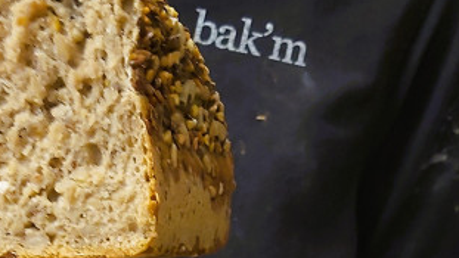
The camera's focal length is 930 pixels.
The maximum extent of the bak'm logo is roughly 6.8 centimeters.
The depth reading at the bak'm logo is 56.2 centimeters.
